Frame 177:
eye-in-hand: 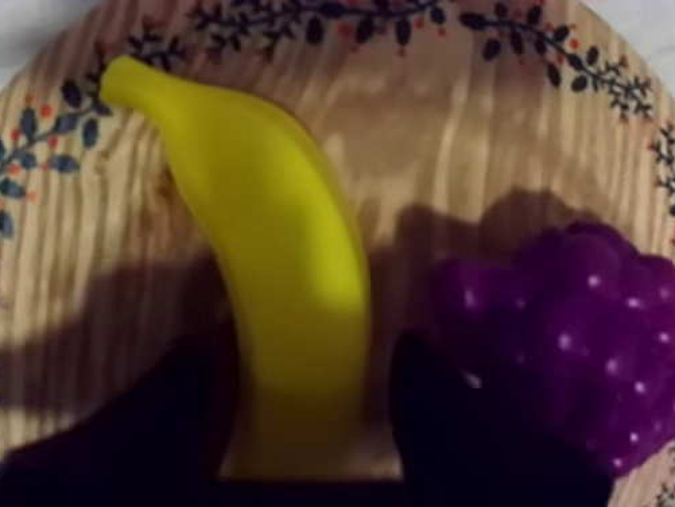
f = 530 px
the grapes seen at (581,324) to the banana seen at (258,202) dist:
0.08m
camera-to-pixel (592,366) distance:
0.11m
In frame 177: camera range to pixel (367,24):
0.13m
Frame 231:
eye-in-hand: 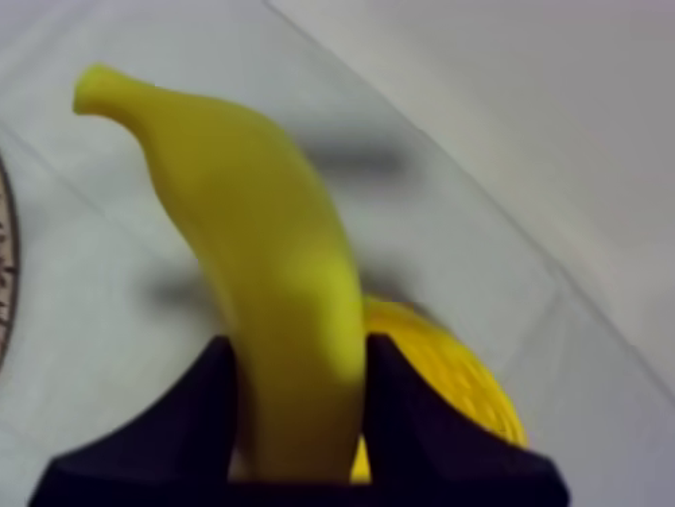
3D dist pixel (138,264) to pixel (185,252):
0.03m
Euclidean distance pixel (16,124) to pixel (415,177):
0.30m
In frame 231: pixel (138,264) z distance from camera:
0.33m
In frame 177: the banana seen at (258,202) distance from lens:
0.11m
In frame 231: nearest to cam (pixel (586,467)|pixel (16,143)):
Pixel (16,143)
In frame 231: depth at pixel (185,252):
0.34m
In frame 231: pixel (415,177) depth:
0.39m
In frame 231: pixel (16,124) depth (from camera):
0.32m
